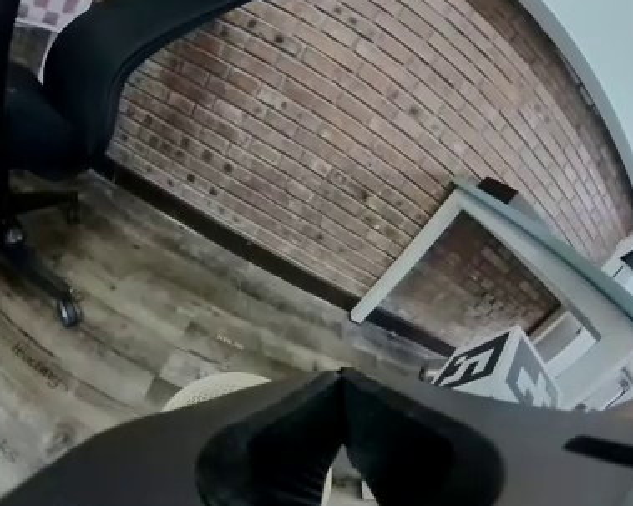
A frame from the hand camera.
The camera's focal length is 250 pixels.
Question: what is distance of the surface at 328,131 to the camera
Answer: 80.8 cm

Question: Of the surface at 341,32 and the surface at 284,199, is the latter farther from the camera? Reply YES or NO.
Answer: YES

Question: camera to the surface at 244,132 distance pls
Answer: 82.3 cm

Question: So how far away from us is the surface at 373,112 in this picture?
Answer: 76.7 cm

